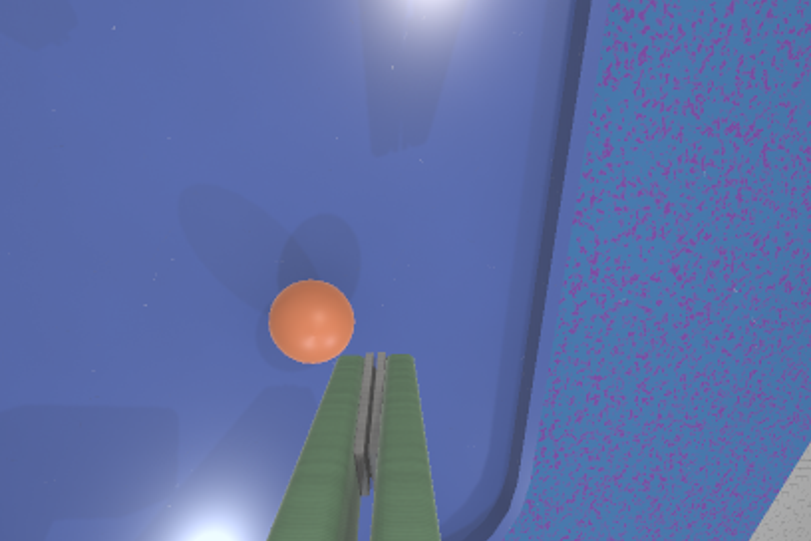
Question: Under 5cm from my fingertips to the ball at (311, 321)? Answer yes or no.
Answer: Yes.

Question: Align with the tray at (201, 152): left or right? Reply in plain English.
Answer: The side of the gripper that the tray at (201, 152) is on is the left.

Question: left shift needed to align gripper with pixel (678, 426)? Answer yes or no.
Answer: No.

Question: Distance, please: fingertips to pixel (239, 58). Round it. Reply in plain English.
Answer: Distance from the claw tips to pixel (239, 58) is estimated at 10cm.

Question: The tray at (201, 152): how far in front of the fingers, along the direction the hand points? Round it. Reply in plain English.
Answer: The remaining forward travel before the fingers are even with the tray at (201, 152) is 6cm.

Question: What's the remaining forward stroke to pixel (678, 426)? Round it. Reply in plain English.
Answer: Along the tool axis, pixel (678, 426) sits beyond the tool tip by 7cm.

